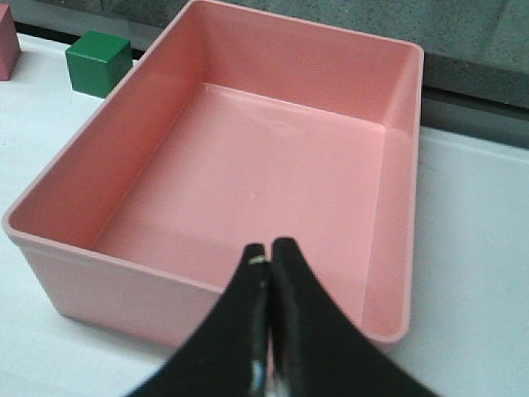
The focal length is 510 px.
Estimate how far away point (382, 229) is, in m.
0.41
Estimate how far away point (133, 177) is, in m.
0.46
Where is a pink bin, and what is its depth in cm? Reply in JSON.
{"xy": [96, 260], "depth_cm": 28.7}
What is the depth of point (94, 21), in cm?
58.6
